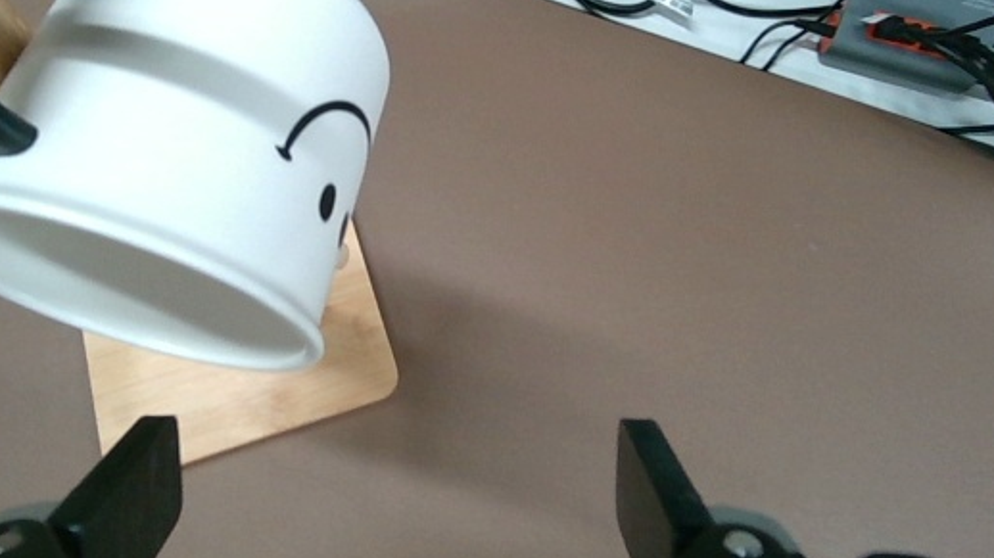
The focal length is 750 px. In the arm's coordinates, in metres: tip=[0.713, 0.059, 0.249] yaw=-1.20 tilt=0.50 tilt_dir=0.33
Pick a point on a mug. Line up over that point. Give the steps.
Mug: pixel (152, 188)
Spot straight below the gripper: (420, 486)
Offset right in the picture ≈ -0.046 m
Offset up in the picture ≈ 0.048 m
Picture right, in the arm's axes = (cos(yaw), sin(yaw)) = (cos(-1.20), sin(-1.20)) = (0.362, -0.932)
Picture up, in the arm's axes = (-sin(yaw), cos(yaw)) = (0.932, 0.362)
Move = offset right × picture right + offset up × picture up = -0.046 × (0.362, -0.932) + 0.048 × (0.932, 0.362) = (0.028, 0.060) m
Goal = tip + move = (0.713, 0.059) + (0.028, 0.060) = (0.741, 0.119) m
Length of the move = √(0.028² + 0.060²) = 0.066 m
Lined up before the move (within 0.02 m)? 0.066 ≥ 0.02, so no
